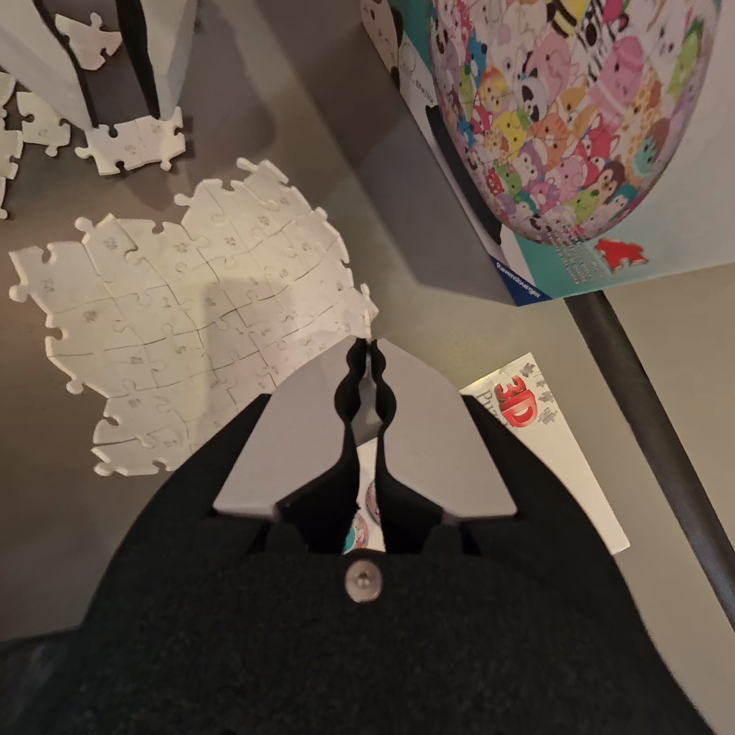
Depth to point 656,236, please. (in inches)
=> Measured from the camera, point 656,236 is 3.6 inches away.
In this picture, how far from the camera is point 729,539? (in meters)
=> Point 729,539 lies at roughly 0.205 meters from the camera.
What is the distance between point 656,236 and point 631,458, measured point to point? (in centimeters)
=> Measured point to point, point 656,236 and point 631,458 are 17.1 centimeters apart.
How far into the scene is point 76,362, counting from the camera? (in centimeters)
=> Seen from the camera, point 76,362 lies at a depth of 12.8 centimeters.
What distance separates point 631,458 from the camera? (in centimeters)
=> Point 631,458 sits 20.2 centimeters from the camera.
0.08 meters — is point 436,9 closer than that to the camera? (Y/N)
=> N.
